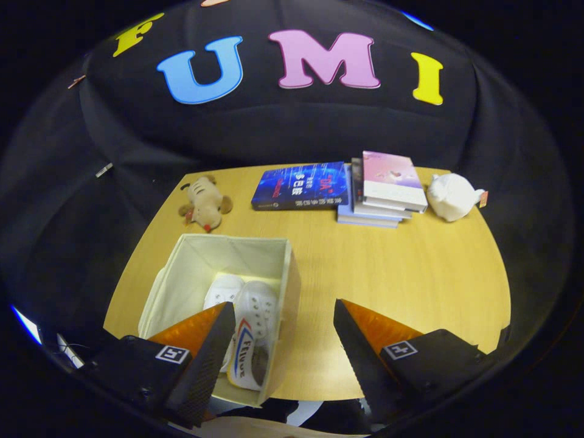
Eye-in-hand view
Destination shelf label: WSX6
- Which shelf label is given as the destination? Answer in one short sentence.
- The destination shelf label is WSX6.
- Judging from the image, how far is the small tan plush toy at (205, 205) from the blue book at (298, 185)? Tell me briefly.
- approx 27.5 centimetres
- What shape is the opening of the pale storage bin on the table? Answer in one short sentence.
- The opening of the bin is roughly rectangular.
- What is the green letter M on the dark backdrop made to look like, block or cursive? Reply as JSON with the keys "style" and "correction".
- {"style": "block", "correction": "The letter M is pink, not green."}
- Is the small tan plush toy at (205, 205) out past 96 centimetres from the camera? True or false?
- False.
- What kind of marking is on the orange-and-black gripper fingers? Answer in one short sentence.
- Each finger has a small black-and-white square marker on it.
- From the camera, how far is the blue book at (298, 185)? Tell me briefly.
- About 54.3 centimetres from the camera.
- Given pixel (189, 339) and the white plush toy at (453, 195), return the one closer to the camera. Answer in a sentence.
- It's pixel (189, 339).
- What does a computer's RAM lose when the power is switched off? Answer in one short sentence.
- It loses the data it was temporarily storing.
